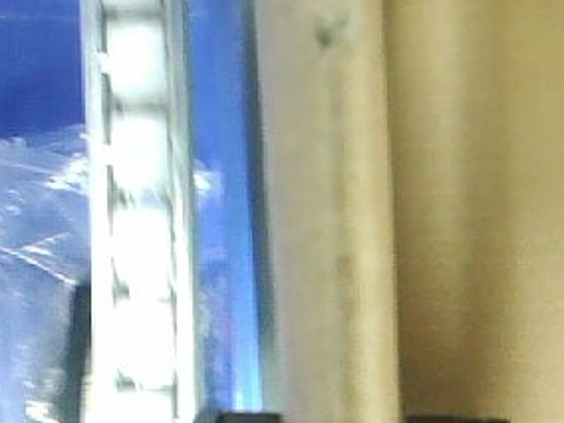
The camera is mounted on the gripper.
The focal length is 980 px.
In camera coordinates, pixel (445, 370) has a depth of 31.0 centimetres.
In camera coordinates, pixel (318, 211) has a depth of 8.1 centimetres.
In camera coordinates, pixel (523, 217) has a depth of 30.9 centimetres.
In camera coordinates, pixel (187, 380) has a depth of 36.7 centimetres.
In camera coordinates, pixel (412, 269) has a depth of 31.4 centimetres.
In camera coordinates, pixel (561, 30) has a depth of 31.5 centimetres.
